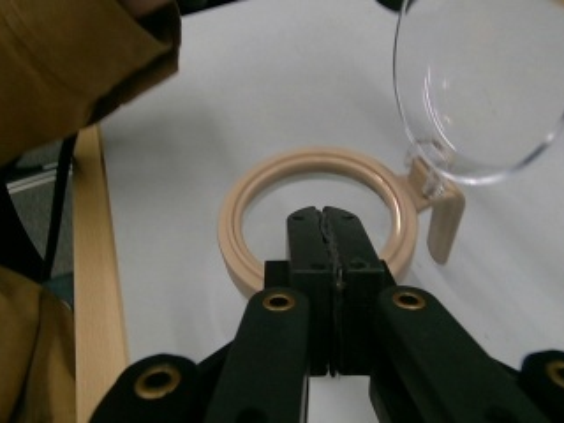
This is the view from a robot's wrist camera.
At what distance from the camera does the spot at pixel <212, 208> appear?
10.8 inches
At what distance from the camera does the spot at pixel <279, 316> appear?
2.6 inches
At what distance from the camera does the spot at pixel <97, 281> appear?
9.8 inches
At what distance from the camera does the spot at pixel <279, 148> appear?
12.2 inches
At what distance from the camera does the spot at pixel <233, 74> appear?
14.8 inches
